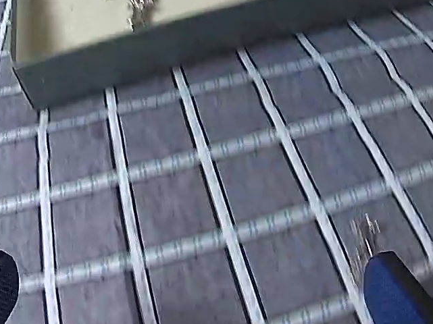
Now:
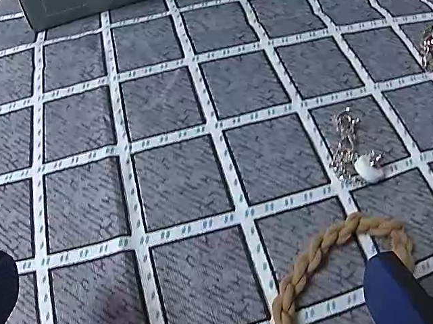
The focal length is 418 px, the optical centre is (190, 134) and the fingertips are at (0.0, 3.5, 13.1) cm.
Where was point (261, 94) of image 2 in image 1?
[277, 194]
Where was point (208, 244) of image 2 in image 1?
out of view
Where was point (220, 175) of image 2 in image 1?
[236, 289]
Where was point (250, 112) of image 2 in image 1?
[266, 215]
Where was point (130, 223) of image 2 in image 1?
out of view
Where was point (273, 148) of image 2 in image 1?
[290, 257]
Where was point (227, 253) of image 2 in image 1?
out of view
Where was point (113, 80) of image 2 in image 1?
[122, 178]
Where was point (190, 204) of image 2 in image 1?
[206, 321]
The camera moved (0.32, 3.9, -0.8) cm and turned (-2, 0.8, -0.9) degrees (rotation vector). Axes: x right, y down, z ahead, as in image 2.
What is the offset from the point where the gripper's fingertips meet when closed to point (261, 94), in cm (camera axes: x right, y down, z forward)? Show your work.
Same point in image 1: (277, 194)
Lens distortion: small
Without the rotation = (277, 194) rotated by (2, -0.8, 0.9) degrees = (270, 180)
Shift in y = 180 - 94 = 86 px
Pixels from centre = 180 - 134 = 46 px
Depth = (focal length * move down - pixels from centre * move ahead) / shift = (418 * 3.9 - 46 * (-0.8)) / 86 = (1630.2 - (-36.8)) / 86 = 1667 / 86 = 19.4 cm
Right of the camera = (x - centre x) * depth / focal length = (261 - 190) * 19.4 / 418 = 3.3 cm
Down from the camera = (y - centre y) * depth / focal length = (94 - 134) * 19.4 / 418 = -1.9 cm
Offset = (right, down, depth) - fingertips = (3.3, -1.9, 19.4) - (0.0, 3.5, 13.1) = (3.3, -5.4, 6.3) cm
Is that point where the fingertips would close? no
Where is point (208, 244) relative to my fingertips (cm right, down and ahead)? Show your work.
Same point in image 1: out of view, so can't triangulate
Depth: about 14.5 cm
Right of the camera = (x - centre x) * depth / focal length = (208 - 190) * 14.5 / 418 = 0.6 cm
Down from the camera = (y - centre y) * depth / focal length = (244 - 134) * 14.5 / 418 = 3.8 cm
Offset = (right, down, depth) - fingertips = (0.6, 3.8, 14.5) - (0.0, 3.5, 13.1) = (0.6, 0.3, 1.4) cm
Is that point where the fingertips would close? maybe
